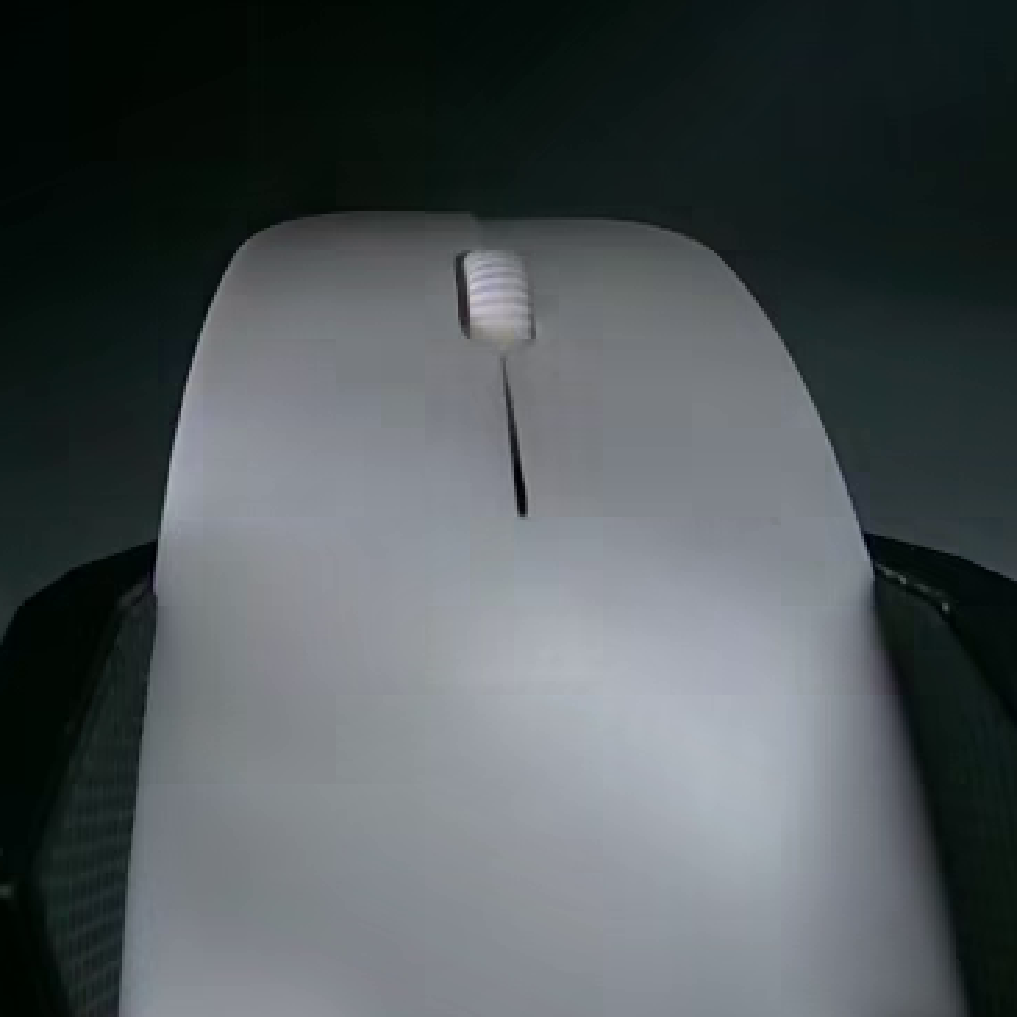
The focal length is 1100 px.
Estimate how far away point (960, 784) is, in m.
0.07
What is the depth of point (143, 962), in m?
0.07
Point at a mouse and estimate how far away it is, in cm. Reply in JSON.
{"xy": [532, 834], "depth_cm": 7.3}
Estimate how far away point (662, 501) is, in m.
0.09
